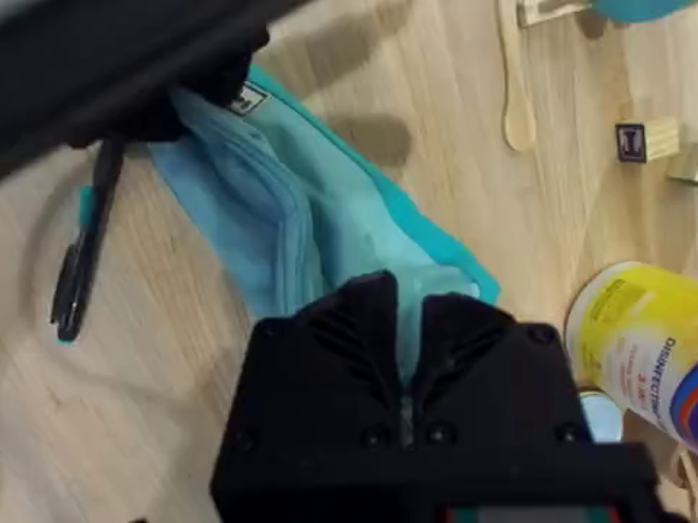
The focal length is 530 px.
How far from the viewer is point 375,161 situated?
34.9cm

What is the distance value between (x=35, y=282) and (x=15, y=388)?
6.6 cm

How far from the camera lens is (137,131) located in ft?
0.828

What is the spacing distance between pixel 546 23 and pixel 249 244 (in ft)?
0.847

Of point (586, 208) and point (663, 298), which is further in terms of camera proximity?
point (586, 208)

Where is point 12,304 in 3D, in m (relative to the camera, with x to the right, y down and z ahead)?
(-0.188, 0.024, 0.319)

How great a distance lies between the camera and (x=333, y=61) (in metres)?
0.327

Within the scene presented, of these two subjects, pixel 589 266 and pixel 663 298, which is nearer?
pixel 663 298

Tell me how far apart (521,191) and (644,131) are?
3.81 inches

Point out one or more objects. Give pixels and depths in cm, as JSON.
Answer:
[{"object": "bunched blue cloth", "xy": [293, 204], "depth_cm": 23.5}]

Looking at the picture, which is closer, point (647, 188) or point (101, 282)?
point (101, 282)

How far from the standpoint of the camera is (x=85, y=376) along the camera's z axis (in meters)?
0.338

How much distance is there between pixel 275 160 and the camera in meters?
0.241

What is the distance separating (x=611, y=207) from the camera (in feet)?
1.325

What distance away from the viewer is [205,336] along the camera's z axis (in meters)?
0.350

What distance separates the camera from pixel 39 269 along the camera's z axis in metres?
0.317

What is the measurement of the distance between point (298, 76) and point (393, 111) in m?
0.063

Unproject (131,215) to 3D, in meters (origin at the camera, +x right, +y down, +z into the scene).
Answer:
(-0.125, -0.027, 0.322)
